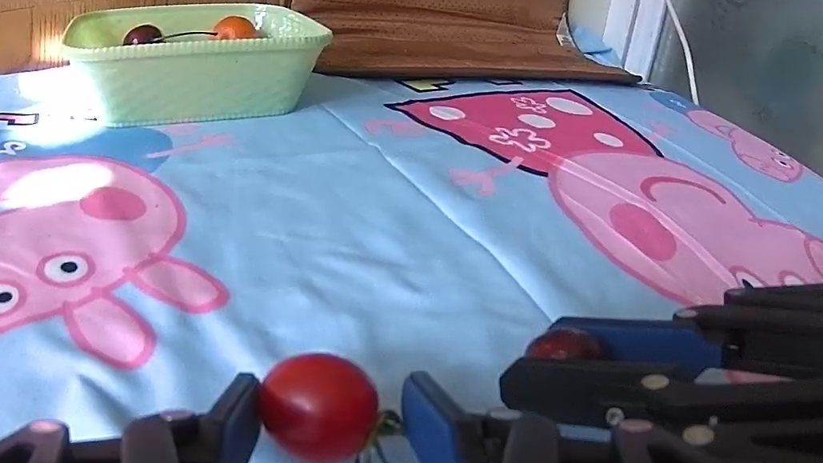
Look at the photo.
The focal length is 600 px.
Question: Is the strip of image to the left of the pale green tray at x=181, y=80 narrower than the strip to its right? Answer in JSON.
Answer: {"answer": "yes"}

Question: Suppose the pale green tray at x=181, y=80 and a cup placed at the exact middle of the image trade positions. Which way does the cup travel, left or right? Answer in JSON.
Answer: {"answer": "left"}

